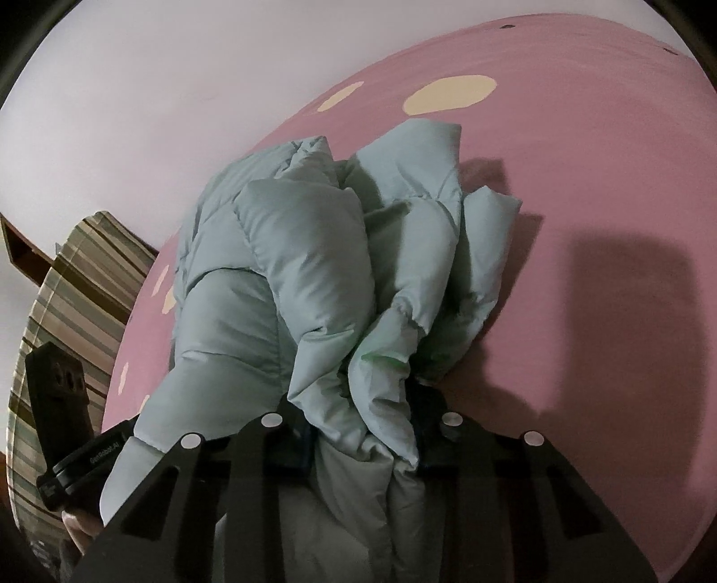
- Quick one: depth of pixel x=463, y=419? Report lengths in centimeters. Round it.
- Maybe 8 cm.
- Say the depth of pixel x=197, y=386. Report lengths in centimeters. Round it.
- About 10 cm.
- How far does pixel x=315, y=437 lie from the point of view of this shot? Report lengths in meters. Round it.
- Maybe 0.08 m.
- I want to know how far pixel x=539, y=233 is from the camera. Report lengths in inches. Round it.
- 5 in, roughly.
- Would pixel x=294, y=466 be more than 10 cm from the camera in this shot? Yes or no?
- no
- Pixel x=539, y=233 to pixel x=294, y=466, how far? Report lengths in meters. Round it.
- My estimate is 0.15 m.
